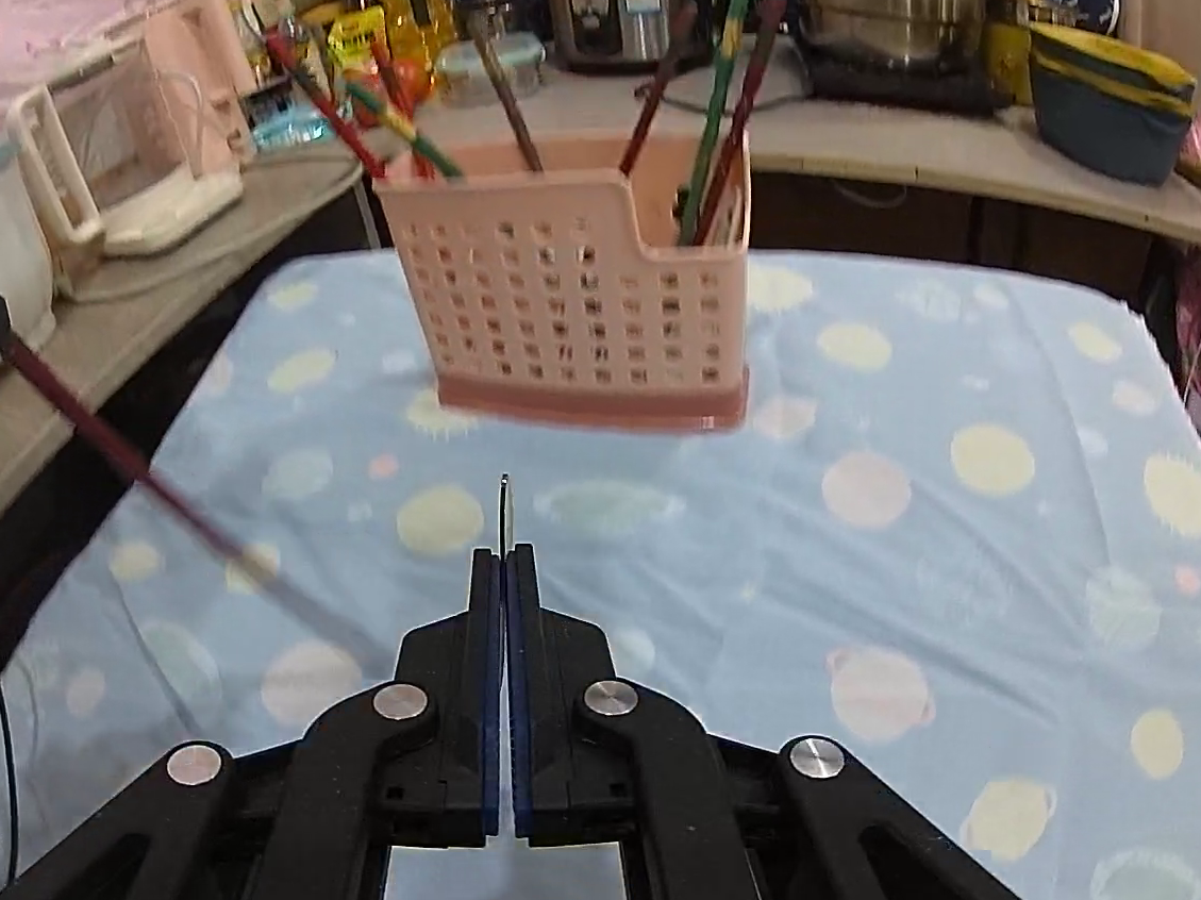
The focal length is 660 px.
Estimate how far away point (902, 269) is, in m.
0.42
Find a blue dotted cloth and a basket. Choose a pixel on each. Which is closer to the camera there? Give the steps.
Blue dotted cloth: pixel (962, 549), depth ≈ 24.5 cm
Basket: pixel (560, 304), depth ≈ 33.0 cm
Compare the depths: 24.5 < 33.0
Closer: blue dotted cloth
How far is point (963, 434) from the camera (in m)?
0.29
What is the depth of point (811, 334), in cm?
38.6
